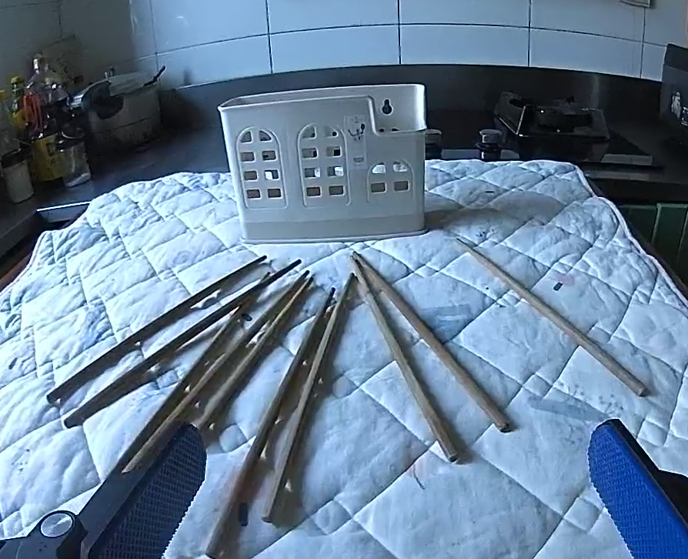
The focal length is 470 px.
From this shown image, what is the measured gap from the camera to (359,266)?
0.42m

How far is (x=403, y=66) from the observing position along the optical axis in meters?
1.08

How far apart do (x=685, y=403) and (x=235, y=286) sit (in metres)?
0.37

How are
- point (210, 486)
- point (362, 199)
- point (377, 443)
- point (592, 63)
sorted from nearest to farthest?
1. point (210, 486)
2. point (377, 443)
3. point (362, 199)
4. point (592, 63)

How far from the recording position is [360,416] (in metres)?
0.27

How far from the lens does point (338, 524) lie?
0.21 meters

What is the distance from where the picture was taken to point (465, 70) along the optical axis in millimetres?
1066

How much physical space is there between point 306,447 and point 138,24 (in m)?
1.28

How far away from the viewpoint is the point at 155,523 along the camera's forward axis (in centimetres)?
8.3

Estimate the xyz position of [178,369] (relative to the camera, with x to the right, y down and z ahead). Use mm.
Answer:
(-119, 63, 323)

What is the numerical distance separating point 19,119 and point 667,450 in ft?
4.13

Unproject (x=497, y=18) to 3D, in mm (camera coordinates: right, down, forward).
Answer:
(365, -654, 1009)

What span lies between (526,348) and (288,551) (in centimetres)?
20.5

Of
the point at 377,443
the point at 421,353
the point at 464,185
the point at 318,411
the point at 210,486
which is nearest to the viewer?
the point at 210,486

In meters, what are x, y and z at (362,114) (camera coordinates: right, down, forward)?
(0.014, -0.148, 0.408)

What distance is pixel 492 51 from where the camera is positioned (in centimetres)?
105.5

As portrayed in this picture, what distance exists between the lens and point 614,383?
0.26 meters

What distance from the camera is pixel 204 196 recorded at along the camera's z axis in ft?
2.05

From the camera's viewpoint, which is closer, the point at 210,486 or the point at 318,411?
the point at 210,486

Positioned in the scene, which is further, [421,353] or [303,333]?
[303,333]

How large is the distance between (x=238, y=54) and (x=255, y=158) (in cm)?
85.4

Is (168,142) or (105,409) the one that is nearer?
(105,409)

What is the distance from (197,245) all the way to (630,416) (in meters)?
0.43
